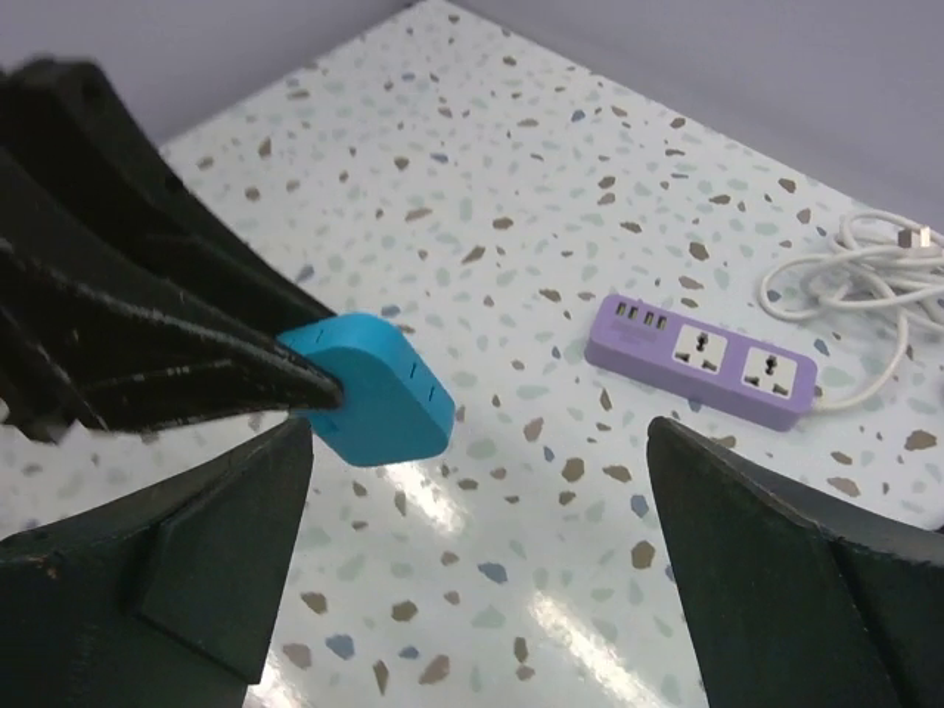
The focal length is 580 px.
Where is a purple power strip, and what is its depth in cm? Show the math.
Location: (745, 376)
Edge pixels: (593, 324), (813, 401)
Size in the image = √((813 − 593)² + (401 − 324)²) = 233 px
True size ≈ 15.8 cm
Depth = focal length × true size ÷ size in the image = 580 × 15.8 ÷ 233 = 39.3 cm
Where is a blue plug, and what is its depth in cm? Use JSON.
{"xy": [394, 416], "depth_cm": 20.5}
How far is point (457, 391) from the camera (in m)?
0.44
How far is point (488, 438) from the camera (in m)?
0.42
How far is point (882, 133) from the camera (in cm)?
51.6
